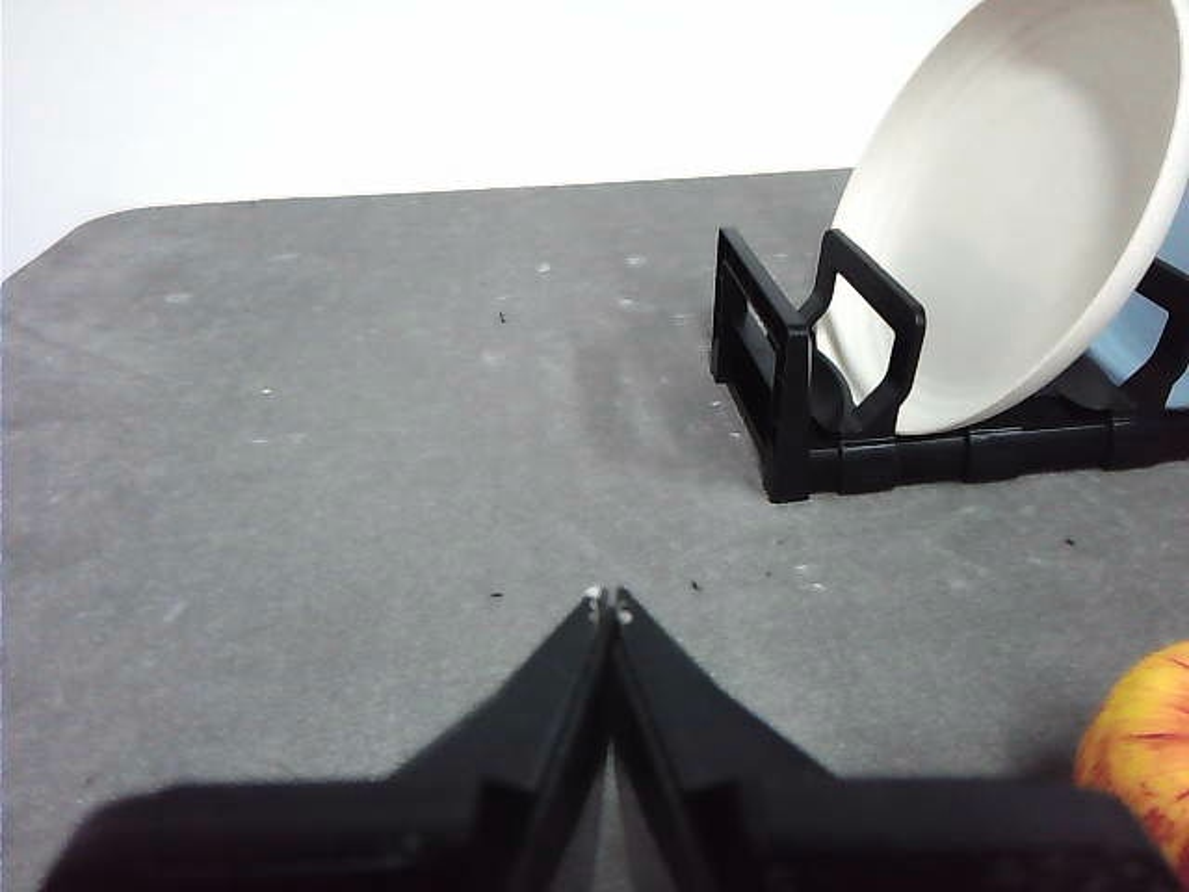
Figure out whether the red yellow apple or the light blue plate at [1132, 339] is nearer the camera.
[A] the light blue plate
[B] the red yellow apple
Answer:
B
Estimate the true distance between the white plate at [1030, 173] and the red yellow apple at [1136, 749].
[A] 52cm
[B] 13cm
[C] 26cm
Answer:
C
